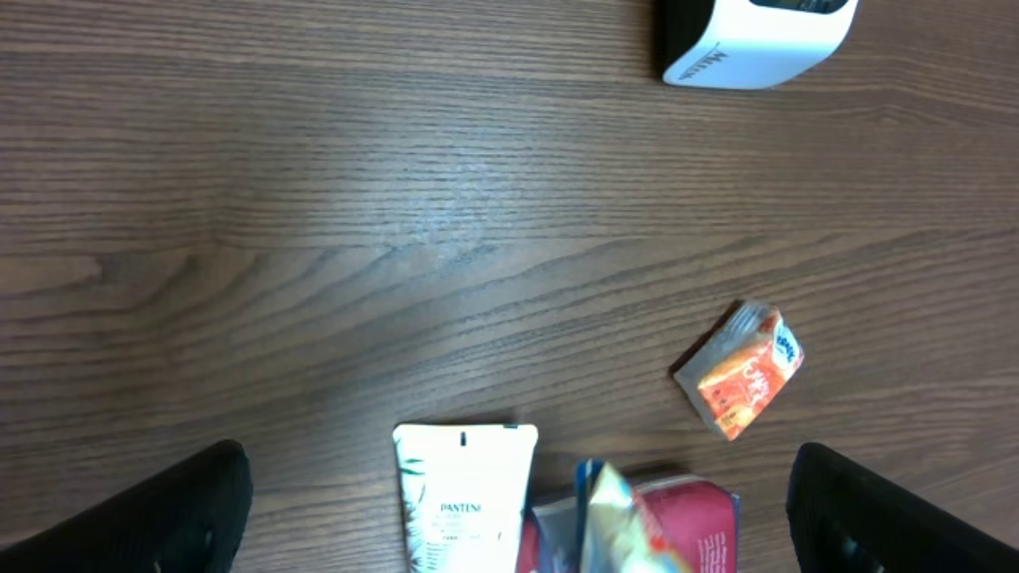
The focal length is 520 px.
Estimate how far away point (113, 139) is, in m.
0.230
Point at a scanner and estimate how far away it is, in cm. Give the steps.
Location: (757, 37)
Edges: (652, 44), (839, 44)
Size in pixels = 839 - 652 = 187 px
Actual size ~ 9.9 cm
Distance = focal length * actual size / size in pixels = 520 * 9.9 / 187 = 27.5 cm
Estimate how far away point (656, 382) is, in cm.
32.6
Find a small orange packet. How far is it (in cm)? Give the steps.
Location: (741, 370)
Edges: (707, 333), (772, 396)
Size in pixels = sqrt((772 - 707)**2 + (396 - 333)**2) = 91 px
Actual size ~ 5.3 cm
Distance = focal length * actual size / size in pixels = 520 * 5.3 / 91 = 30.3 cm
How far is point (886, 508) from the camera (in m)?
0.066
